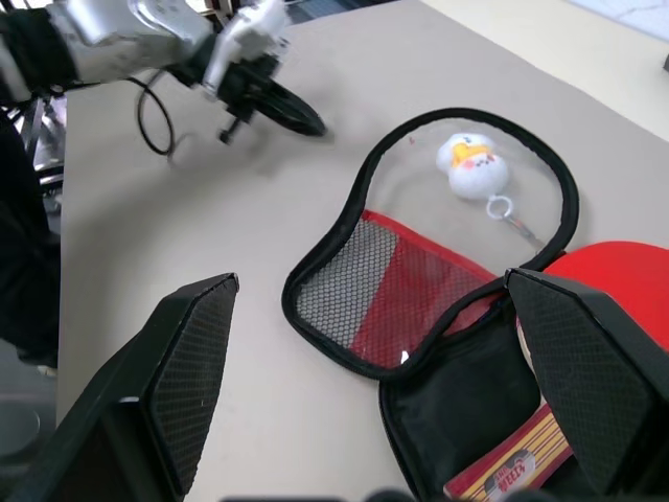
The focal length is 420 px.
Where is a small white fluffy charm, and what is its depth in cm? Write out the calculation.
Location: (477, 172)
Edge pixels: (453, 135), (492, 197)
Span in pixels = √((492 - 453)² + (197 - 135)²) = 73 px
True span ≈ 6.9 cm
Depth = focal length × true span / span in pixels = 420 × 6.9 / 73 = 39.7 cm
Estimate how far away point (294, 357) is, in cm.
28.8
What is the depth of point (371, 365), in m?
0.27
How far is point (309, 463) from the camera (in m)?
0.24
